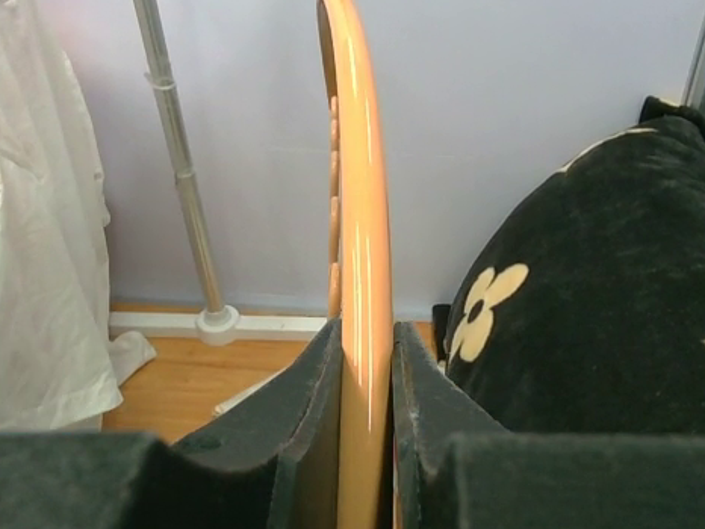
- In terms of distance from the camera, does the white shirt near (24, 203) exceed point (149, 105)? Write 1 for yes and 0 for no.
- 0
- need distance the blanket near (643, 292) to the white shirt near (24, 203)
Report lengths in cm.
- about 39.4 cm
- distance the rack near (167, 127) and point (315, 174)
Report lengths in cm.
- about 21.9 cm
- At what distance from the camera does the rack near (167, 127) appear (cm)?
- about 61.7 cm
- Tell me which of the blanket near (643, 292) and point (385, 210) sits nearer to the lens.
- point (385, 210)
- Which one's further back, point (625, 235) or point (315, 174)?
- point (315, 174)
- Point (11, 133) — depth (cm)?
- about 37.8 cm
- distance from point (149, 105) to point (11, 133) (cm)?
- about 41.6 cm
